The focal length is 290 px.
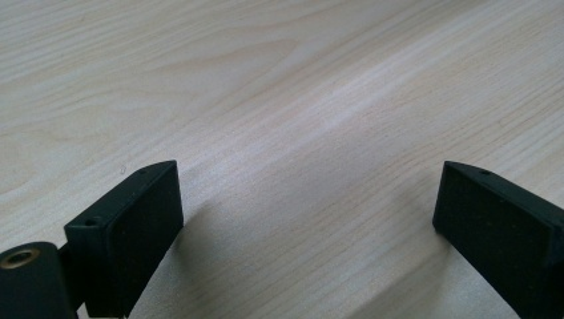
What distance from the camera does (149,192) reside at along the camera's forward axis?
0.078 m

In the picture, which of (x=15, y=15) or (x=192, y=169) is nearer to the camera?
(x=192, y=169)

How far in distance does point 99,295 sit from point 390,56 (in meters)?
0.170

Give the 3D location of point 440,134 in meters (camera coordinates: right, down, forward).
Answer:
(0.076, -0.012, 0.138)

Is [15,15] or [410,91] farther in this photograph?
[15,15]

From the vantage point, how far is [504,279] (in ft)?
0.236

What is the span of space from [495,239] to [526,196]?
0.013 metres

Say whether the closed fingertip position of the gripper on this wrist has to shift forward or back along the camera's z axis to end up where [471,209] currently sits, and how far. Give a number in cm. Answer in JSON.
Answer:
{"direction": "back", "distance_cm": 3.3}

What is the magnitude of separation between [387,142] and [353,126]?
0.059 feet

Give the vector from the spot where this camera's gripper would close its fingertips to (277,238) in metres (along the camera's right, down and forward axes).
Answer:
(-0.011, 0.024, 0.002)

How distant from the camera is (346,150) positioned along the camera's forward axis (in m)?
0.135

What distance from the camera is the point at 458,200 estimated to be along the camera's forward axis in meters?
0.086

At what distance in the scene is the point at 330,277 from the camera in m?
0.108

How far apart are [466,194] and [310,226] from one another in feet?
0.187

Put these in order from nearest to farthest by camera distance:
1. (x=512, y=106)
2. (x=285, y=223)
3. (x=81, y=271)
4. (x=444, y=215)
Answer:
(x=81, y=271) → (x=444, y=215) → (x=285, y=223) → (x=512, y=106)

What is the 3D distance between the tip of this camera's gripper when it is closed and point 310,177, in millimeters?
15

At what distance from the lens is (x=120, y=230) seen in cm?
6.6

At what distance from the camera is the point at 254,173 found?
0.427 feet

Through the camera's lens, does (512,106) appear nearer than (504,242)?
No

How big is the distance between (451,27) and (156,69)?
0.179 m

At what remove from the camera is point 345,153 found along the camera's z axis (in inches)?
5.27

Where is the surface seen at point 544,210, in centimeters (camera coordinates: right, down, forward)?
(5.9, 1.1, 6.4)

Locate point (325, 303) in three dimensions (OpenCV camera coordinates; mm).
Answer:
(16, 52, 104)

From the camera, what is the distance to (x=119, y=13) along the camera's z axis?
19.0cm

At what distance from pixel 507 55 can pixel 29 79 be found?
0.894 feet

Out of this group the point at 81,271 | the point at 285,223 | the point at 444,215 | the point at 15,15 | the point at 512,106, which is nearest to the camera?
the point at 81,271

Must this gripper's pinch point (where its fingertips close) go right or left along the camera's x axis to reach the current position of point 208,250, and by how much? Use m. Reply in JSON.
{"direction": "left", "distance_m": 0.039}
